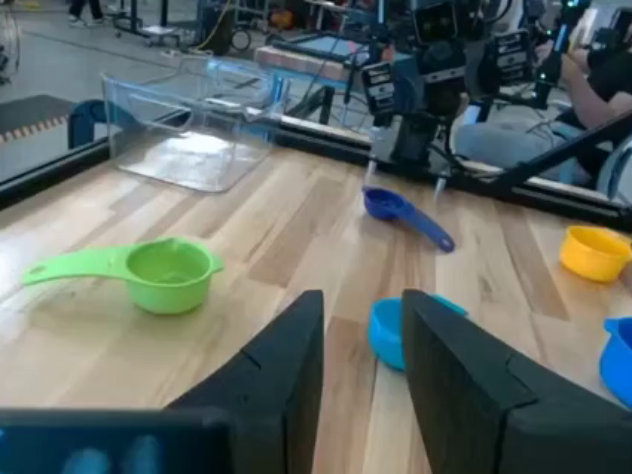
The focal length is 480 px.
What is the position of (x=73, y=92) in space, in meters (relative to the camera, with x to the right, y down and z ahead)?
(-1.713, -1.021, 3.405)

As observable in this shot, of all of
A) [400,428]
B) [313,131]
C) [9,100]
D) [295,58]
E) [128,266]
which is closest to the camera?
[400,428]

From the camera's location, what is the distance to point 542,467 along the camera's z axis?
0.170 feet

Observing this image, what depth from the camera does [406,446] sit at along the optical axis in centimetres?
29.4

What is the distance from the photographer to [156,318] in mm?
355

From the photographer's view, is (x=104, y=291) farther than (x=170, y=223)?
No

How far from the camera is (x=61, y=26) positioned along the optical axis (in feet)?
16.734

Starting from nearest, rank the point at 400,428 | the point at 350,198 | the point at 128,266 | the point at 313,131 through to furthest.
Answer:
the point at 400,428
the point at 128,266
the point at 350,198
the point at 313,131

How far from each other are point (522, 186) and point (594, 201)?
0.366ft

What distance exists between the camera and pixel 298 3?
4.088 meters

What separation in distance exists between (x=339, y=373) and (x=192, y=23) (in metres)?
4.787

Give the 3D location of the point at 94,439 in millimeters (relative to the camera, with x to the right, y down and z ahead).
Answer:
(-16, 15, 36)

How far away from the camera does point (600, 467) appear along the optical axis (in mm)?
43

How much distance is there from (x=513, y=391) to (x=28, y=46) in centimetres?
526.3

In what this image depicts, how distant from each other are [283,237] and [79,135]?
0.341 metres

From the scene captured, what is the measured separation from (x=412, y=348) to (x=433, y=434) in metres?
0.017

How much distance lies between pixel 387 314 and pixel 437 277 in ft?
0.450

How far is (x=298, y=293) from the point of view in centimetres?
41.6

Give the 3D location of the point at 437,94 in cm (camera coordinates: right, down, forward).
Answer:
(14.0, -16.3, 54.5)

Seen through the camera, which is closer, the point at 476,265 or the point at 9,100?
the point at 476,265

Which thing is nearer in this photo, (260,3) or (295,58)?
(295,58)

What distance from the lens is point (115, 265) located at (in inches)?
13.72

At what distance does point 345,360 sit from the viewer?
0.352 m
